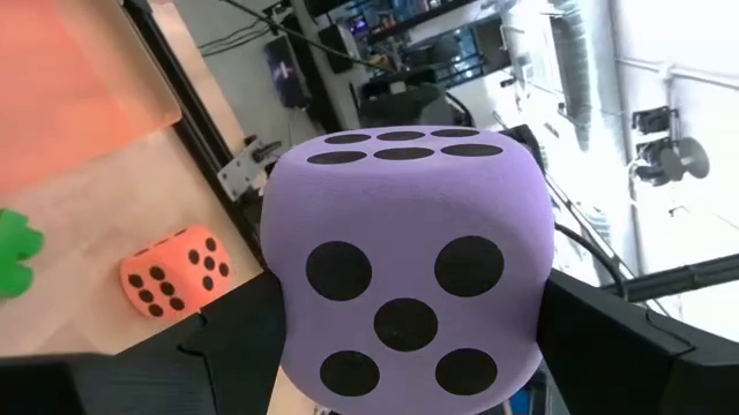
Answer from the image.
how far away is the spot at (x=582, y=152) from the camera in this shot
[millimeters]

4334mm

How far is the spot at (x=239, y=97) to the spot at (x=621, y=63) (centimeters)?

375.8cm

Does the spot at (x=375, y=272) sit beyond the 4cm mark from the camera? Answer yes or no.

Yes

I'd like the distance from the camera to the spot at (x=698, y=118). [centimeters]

306.7cm

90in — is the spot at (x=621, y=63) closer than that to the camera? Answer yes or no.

No

